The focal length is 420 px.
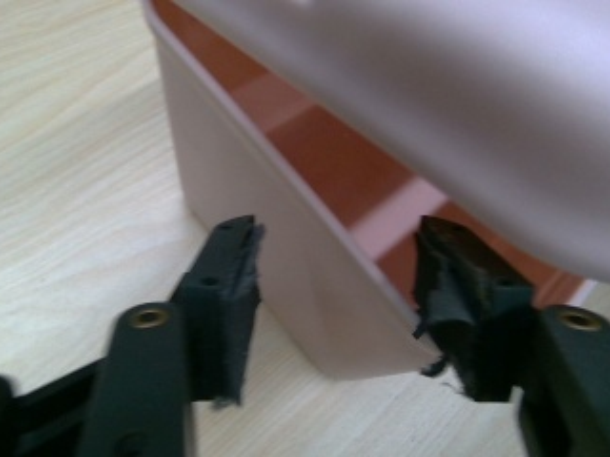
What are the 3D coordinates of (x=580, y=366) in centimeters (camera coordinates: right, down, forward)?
(4.0, 2.0, 6.0)

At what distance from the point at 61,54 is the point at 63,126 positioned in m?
0.056

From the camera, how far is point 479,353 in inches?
3.03

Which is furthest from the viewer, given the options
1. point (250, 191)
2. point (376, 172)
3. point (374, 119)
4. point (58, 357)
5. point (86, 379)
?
point (376, 172)

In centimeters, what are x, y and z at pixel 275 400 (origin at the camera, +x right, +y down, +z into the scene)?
(-1.4, 8.4, 20.1)

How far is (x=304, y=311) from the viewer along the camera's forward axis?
174 millimetres

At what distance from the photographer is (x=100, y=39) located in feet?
0.885

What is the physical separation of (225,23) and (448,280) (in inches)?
3.05

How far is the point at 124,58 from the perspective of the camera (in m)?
0.267

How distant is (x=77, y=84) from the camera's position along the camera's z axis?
25.2 cm

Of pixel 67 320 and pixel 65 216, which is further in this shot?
pixel 65 216

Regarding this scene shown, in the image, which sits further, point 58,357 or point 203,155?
point 58,357

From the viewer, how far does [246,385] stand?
0.201 metres

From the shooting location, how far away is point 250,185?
136mm

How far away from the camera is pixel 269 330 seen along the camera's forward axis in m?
0.214

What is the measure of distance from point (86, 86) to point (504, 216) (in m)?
0.261

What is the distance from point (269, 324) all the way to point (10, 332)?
0.400 feet

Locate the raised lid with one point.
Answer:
[509, 115]
